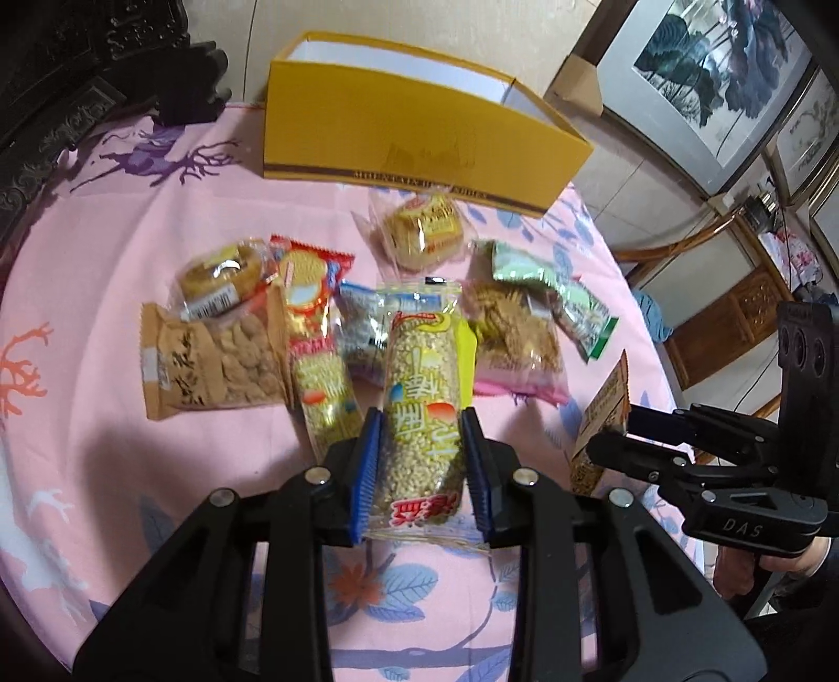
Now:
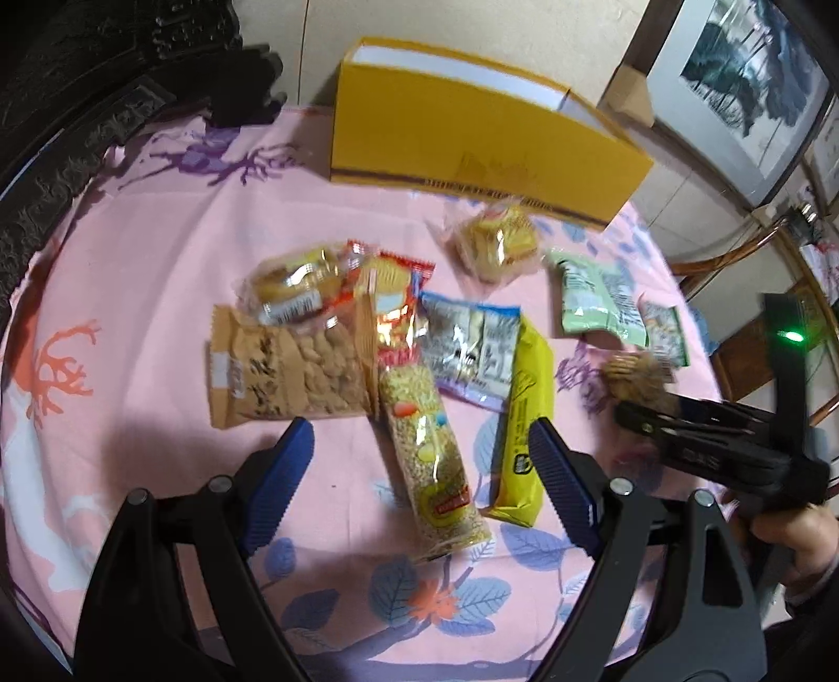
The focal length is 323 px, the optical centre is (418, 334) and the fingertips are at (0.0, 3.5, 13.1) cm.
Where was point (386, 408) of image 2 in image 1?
[299, 396]
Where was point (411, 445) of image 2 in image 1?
[320, 431]
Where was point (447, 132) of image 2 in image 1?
[373, 123]
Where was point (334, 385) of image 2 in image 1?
[252, 375]
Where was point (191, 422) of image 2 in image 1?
[130, 415]
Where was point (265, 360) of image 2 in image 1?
[185, 353]
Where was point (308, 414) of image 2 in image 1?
[228, 403]
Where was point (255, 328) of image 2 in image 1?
[177, 323]
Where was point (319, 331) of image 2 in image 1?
[236, 324]
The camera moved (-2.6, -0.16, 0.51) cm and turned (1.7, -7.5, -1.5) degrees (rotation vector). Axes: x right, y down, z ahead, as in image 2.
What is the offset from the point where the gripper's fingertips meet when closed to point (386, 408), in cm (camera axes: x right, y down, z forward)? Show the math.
In image 1: (299, 396)
Lens distortion: too large to triangulate
Depth by eye ≈ 16.1 cm
Right of the camera ≈ -1.7 cm
Down from the camera ≈ 3.8 cm
From the fingertips = (right, down, depth) - fingertips = (-1.7, 3.8, 16.1) - (0.0, 3.5, 13.1) = (-1.7, 0.3, 3.0) cm
Would closing now pinch that exact spot? no
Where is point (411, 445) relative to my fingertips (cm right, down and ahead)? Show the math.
In image 1: (320, 431)
Lens distortion: too large to triangulate
Depth by eye ≈ 14.6 cm
Right of the camera ≈ -0.3 cm
Down from the camera ≈ 5.2 cm
From the fingertips = (right, down, depth) - fingertips = (-0.3, 5.2, 14.6) - (0.0, 3.5, 13.1) = (-0.3, 1.7, 1.5) cm
Would closing now pinch that exact spot? no
